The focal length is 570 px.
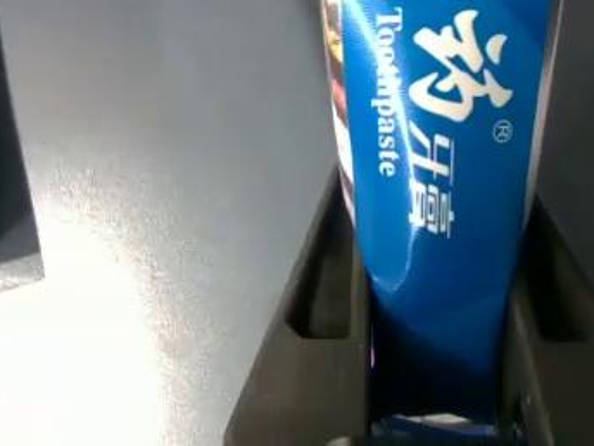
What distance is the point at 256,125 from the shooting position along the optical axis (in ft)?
0.556

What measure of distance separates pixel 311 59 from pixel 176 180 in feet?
0.177

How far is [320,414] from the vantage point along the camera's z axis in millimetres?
73

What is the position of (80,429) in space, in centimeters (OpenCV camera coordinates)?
(-5.3, 5.1, 15.5)

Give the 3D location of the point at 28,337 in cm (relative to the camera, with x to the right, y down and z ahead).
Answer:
(-6.8, 2.9, 16.2)

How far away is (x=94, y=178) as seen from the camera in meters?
0.165

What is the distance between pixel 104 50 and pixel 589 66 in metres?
0.154

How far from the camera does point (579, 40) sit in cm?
18.2

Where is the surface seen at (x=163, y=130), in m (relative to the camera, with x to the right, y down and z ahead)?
(-0.037, -0.026, 0.169)

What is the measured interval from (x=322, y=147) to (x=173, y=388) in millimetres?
75

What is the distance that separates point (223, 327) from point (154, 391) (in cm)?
2.2

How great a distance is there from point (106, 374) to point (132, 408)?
0.011m

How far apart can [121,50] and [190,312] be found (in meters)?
0.079

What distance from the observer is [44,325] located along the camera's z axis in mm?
162

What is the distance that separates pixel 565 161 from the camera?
174 millimetres

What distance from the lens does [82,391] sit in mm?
157

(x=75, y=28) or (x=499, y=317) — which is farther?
(x=75, y=28)

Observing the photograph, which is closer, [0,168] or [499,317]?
[499,317]

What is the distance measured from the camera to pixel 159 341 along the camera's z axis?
156mm

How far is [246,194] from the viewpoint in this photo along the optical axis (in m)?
0.165
